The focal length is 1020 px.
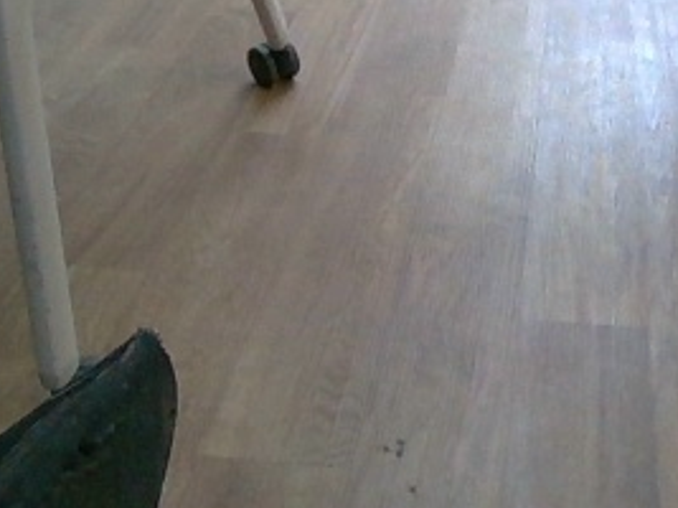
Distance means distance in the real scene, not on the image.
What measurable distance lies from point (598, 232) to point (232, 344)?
34.3 centimetres

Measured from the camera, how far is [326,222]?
0.95 metres

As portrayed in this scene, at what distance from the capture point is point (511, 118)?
42.98 inches

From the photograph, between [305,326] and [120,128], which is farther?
[120,128]

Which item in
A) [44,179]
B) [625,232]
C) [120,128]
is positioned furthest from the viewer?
[120,128]

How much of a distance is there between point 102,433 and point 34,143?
62.5 centimetres

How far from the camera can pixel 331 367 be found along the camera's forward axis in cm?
80.2

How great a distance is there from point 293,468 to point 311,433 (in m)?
0.03

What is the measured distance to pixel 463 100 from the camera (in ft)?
3.70

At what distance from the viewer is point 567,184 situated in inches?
38.63

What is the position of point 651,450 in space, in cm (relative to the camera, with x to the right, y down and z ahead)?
(22.1, 14.0, 71.0)

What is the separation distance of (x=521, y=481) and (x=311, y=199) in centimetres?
38.4

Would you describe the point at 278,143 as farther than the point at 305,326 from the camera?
Yes

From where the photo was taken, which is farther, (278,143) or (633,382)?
(278,143)

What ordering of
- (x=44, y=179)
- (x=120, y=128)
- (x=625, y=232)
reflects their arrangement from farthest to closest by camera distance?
(x=120, y=128), (x=625, y=232), (x=44, y=179)

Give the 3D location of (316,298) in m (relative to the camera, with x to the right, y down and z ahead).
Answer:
(-0.017, 0.036, 0.866)

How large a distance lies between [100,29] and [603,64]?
25.19 inches

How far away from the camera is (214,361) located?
815 mm

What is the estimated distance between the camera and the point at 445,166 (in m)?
1.02

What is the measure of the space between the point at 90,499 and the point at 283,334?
2.458 ft

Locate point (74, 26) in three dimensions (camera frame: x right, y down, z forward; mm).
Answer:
(-336, -294, 1338)

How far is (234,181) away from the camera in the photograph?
101.8 cm

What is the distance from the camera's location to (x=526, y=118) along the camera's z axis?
1.09 meters
